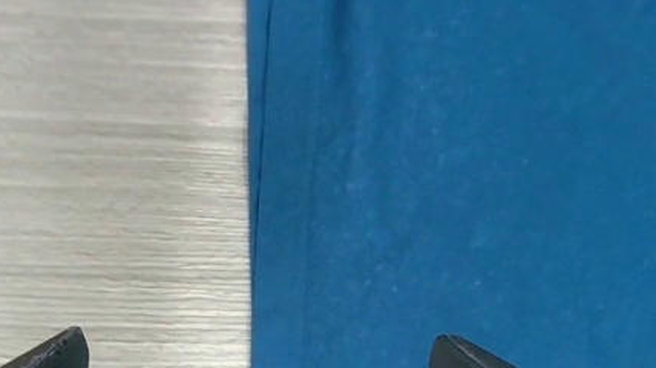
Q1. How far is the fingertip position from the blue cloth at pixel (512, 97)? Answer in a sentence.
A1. The blue cloth at pixel (512, 97) is located 208 millimeters from the end effector's fingertips.

